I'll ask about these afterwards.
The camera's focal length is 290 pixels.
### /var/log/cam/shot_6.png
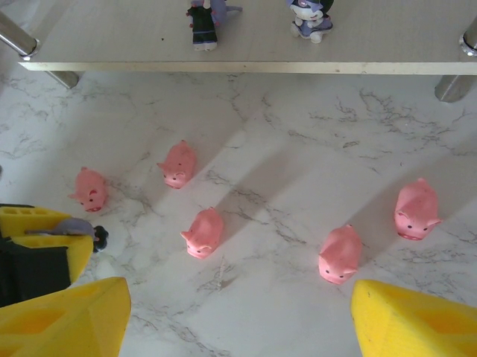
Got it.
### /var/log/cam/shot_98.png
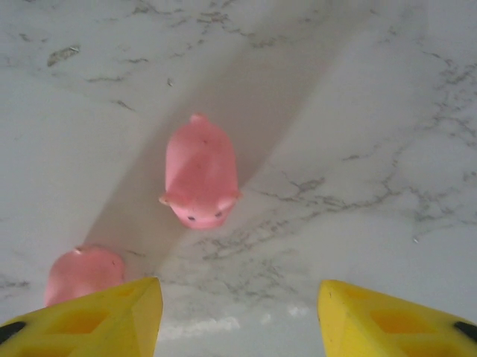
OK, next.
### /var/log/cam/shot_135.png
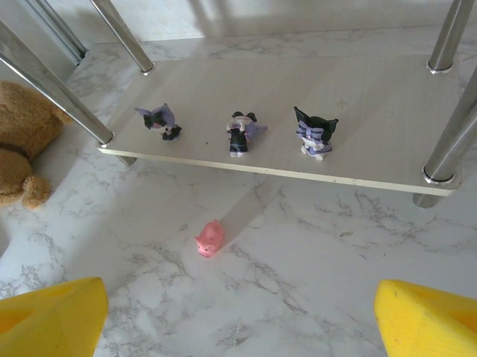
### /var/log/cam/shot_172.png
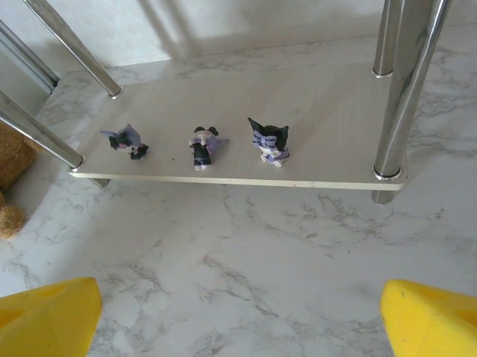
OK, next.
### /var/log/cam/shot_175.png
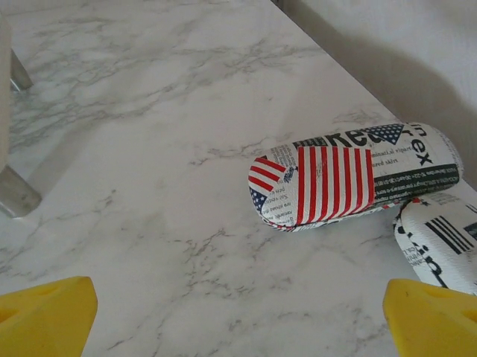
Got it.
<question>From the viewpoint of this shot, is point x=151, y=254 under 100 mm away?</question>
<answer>Nope</answer>
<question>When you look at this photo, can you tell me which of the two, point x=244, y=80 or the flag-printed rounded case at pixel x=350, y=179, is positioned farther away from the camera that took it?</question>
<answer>Point x=244, y=80</answer>
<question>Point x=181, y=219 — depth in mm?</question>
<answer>~216 mm</answer>
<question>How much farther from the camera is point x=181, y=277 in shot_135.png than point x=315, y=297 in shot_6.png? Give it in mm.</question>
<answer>143 mm</answer>
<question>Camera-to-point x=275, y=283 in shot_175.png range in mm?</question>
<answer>~190 mm</answer>
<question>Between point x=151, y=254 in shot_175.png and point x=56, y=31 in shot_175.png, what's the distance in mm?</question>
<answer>~338 mm</answer>
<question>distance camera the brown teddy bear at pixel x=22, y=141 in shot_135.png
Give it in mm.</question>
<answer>~546 mm</answer>
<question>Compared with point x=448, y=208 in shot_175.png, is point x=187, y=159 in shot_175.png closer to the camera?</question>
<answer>Nope</answer>
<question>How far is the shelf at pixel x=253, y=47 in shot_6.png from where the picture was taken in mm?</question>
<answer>~269 mm</answer>
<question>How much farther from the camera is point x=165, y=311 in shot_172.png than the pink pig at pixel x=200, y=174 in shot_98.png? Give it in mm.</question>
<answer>267 mm</answer>
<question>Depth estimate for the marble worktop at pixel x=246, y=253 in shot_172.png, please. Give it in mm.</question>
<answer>~392 mm</answer>
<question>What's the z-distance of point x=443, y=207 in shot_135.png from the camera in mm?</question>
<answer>~349 mm</answer>
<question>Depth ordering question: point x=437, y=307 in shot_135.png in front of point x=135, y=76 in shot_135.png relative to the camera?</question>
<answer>Yep</answer>
